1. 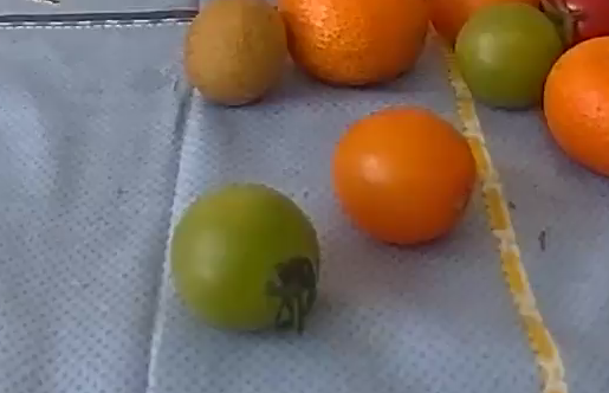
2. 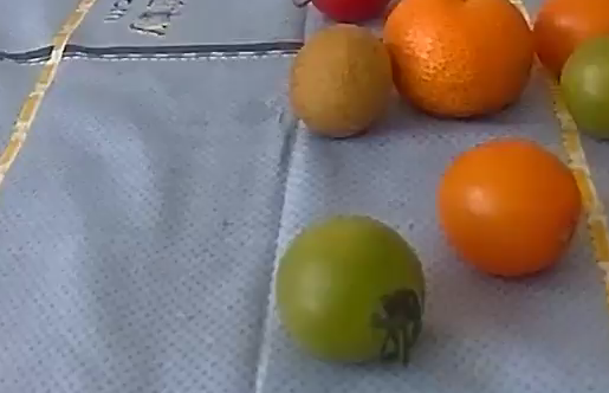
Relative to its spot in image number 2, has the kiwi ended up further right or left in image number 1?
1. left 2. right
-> 1
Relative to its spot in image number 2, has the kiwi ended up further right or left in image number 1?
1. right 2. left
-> 2
